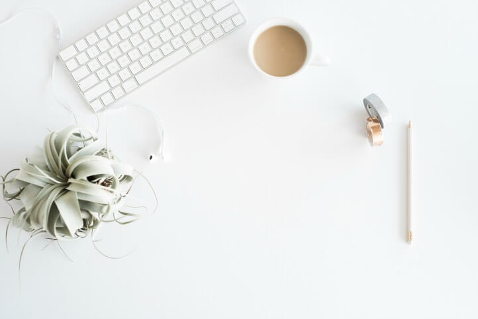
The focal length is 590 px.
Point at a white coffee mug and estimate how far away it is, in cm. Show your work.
Location: (300, 31)
Opposite edges: (252, 32), (329, 60)
Size in the image = sqrt((329 - 252)^2 + (60 - 32)^2) = 82 px
True size: about 12.2 cm
Distance = focal length * true size / size in the image = 590 * 12.2 / 82 = 87.8 cm
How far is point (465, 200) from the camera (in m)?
0.94
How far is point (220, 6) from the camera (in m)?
0.92
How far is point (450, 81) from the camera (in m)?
0.94
